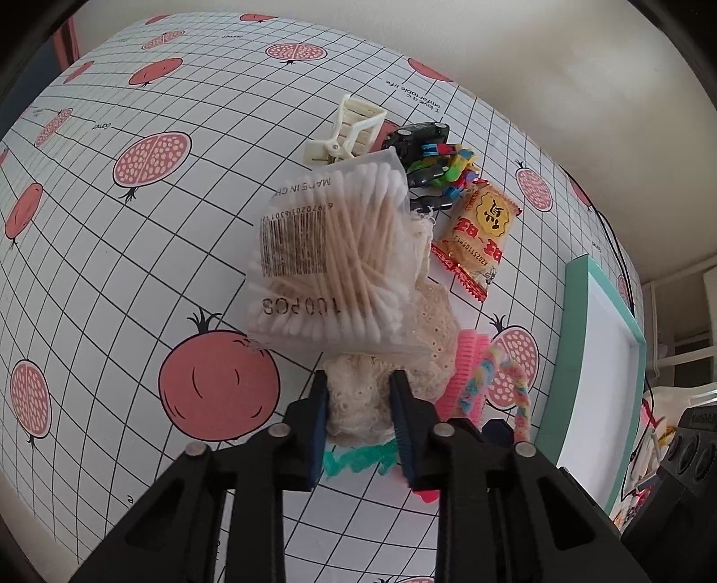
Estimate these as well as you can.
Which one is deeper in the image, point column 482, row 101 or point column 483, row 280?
point column 482, row 101

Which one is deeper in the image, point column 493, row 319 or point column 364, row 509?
point column 493, row 319

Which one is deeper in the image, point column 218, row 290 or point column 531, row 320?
point column 531, row 320

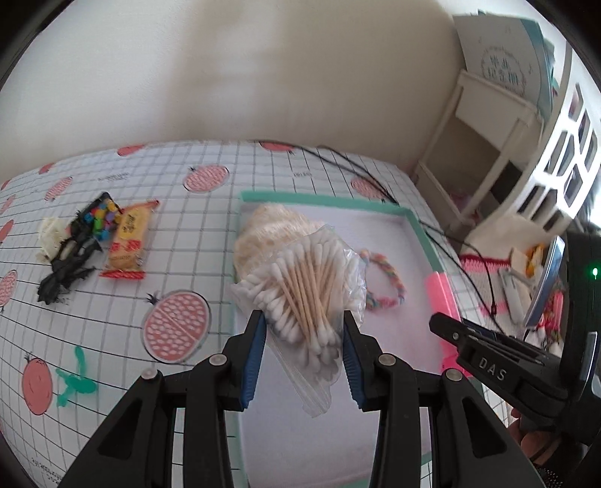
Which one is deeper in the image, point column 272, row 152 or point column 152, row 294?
point column 272, row 152

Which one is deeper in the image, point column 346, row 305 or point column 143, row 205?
point column 143, row 205

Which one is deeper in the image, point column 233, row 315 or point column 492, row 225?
point column 492, row 225

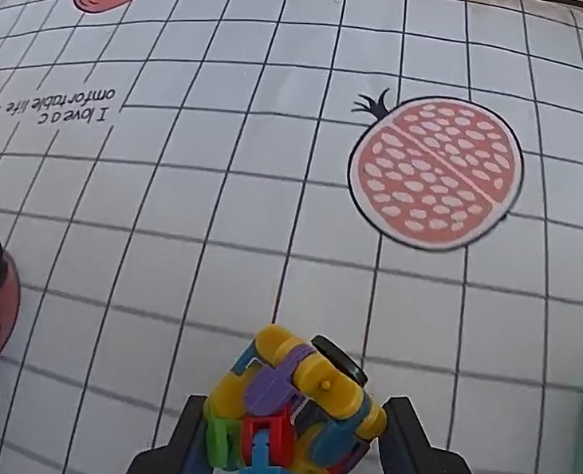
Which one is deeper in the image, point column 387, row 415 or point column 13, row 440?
point column 13, row 440

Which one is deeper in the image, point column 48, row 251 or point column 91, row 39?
point column 91, row 39

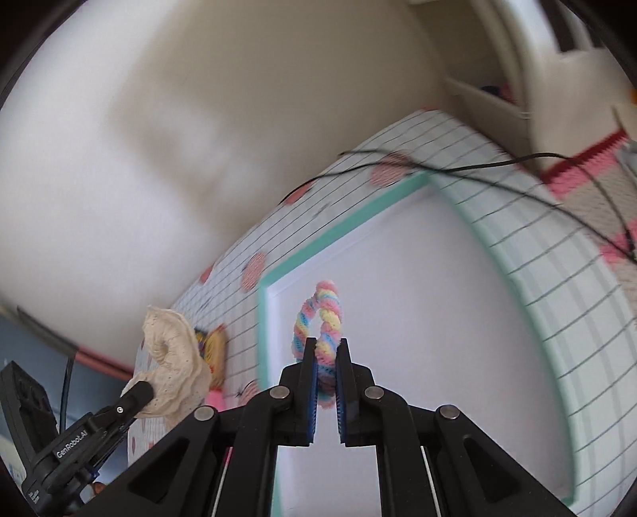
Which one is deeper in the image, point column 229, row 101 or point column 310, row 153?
point column 310, row 153

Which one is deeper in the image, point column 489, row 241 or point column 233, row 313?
point column 233, row 313

